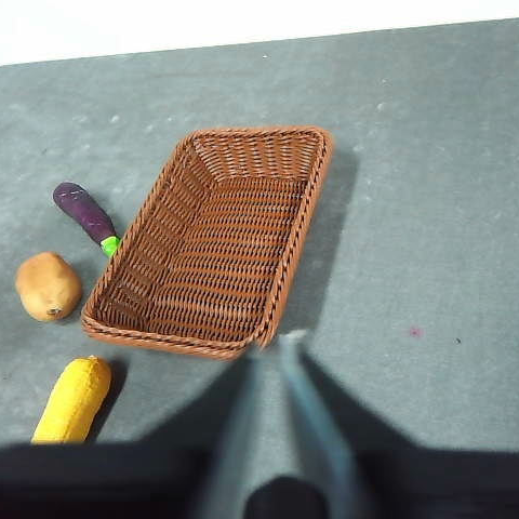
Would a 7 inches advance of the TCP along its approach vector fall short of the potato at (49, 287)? Yes.
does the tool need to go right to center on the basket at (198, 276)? No.
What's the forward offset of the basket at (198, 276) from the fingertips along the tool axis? ~14.2 inches.
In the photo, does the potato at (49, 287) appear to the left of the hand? Yes.
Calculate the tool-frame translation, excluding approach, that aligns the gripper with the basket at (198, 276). Left by 3.4 inches and down by 5.2 inches.
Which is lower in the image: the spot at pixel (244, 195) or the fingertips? The fingertips.
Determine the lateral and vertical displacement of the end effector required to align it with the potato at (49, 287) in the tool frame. Left by 9.3 inches and down by 5.4 inches.
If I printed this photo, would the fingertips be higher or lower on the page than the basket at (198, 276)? Lower.
